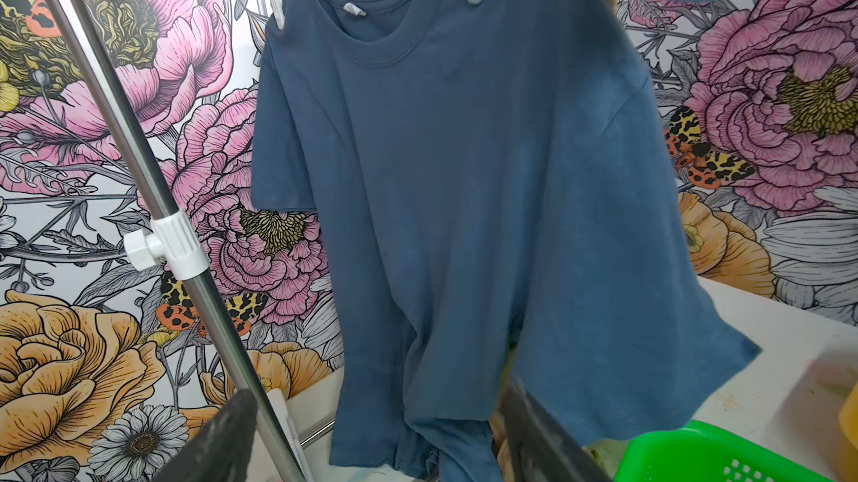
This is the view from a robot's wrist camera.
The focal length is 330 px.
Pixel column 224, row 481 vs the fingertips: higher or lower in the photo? Lower.
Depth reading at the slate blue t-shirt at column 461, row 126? 0.299m.
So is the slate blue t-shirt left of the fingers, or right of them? Right.
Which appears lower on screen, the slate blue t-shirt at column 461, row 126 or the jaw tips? The jaw tips.
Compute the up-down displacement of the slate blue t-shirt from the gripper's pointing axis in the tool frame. Up 0.024m.
